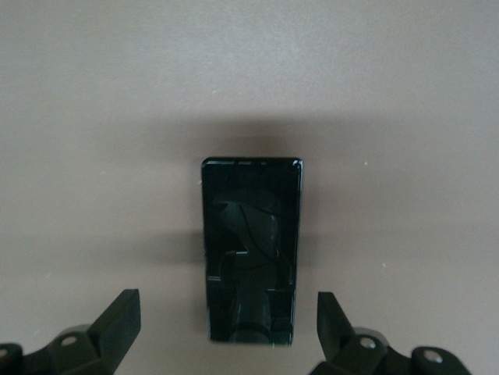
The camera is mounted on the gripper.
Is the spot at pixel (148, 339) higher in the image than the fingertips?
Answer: no
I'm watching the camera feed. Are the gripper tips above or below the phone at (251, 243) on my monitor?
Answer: below
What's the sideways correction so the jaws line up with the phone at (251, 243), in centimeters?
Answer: 1.1 centimeters right
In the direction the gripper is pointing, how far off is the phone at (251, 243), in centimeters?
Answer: 5.9 centimeters
